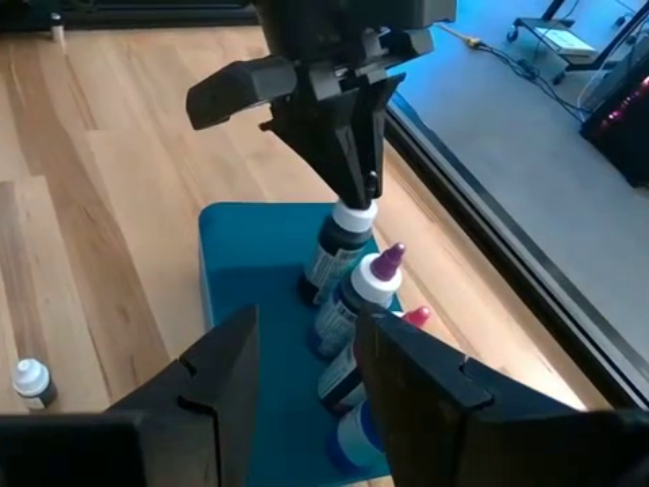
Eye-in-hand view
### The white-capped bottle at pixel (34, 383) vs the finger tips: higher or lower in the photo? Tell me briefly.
In the photo, the white-capped bottle at pixel (34, 383) appears lower than the finger tips.

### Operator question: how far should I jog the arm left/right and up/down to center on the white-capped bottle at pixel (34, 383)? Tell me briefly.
Go 141mm to the left and 99mm down.

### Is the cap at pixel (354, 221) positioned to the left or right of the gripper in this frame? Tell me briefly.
My answer: right.

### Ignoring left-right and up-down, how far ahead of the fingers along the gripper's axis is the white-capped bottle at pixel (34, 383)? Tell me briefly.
Roughly 101mm ahead of the tips.

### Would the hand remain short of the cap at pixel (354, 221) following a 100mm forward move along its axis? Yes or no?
Yes

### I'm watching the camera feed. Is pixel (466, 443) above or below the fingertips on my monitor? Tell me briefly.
In the picture, pixel (466, 443) is below the fingertips.

